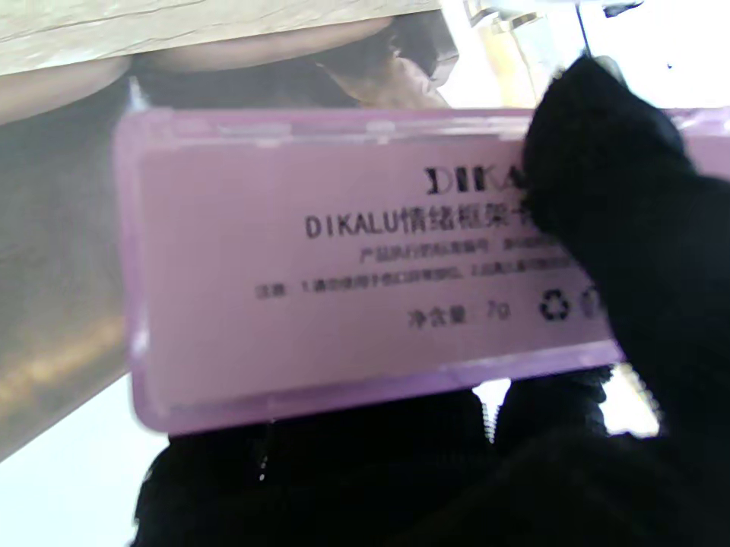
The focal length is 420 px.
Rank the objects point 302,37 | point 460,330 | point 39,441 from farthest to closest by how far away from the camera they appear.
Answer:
point 302,37, point 39,441, point 460,330

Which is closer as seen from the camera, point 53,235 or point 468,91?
point 53,235

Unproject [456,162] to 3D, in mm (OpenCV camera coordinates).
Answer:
(19, -23, 85)

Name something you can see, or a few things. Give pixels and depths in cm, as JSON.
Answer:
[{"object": "flat pink plastic case", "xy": [388, 265], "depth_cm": 8.3}]

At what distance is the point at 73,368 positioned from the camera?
0.286m

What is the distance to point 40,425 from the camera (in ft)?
0.882

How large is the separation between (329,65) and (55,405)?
46.5 cm

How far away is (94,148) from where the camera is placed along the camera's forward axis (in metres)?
0.334

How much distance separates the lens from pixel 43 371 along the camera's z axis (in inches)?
10.87

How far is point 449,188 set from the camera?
85mm

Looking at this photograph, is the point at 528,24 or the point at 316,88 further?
the point at 528,24

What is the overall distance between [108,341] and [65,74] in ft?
0.617

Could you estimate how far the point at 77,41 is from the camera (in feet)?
0.890

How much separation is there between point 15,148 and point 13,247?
73mm

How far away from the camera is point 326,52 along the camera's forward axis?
1.767 ft

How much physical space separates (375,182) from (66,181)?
0.325m

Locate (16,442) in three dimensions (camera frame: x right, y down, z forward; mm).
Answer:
(-210, 102, 260)

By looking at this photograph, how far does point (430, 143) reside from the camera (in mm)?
84
